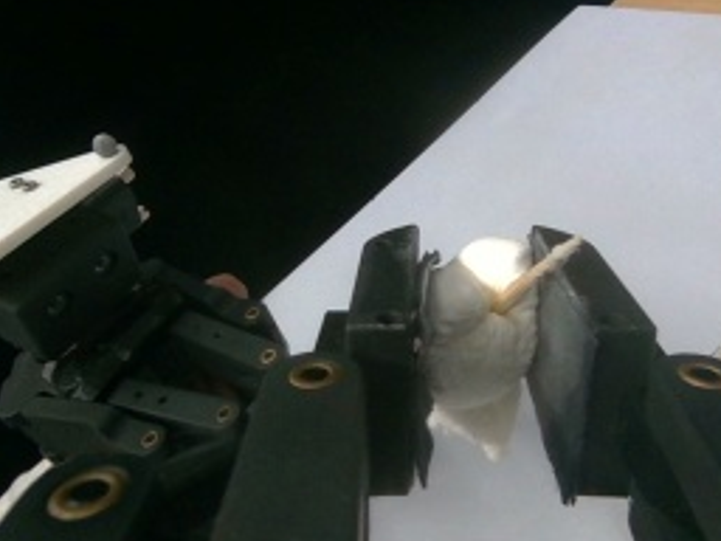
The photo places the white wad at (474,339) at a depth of 9.3 centimetres.
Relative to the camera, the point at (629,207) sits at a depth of 33.0 centimetres.
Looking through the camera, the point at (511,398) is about 10.3 centimetres away.
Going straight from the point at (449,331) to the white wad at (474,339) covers 0.4 centimetres.
